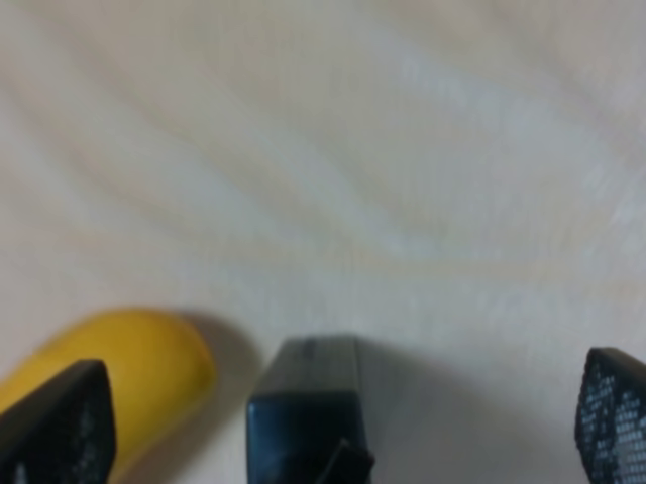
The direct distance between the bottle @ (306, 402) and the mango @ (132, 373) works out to 0.11 m.
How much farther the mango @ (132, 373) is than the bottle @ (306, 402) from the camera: 0.08 m.
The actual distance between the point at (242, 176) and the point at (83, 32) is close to 0.10 m.
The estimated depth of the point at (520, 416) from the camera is 0.27 m.
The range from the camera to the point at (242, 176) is 0.28 m.
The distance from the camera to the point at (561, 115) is 0.27 m.
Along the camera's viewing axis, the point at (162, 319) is 0.26 m out.
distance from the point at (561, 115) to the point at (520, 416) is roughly 0.13 m
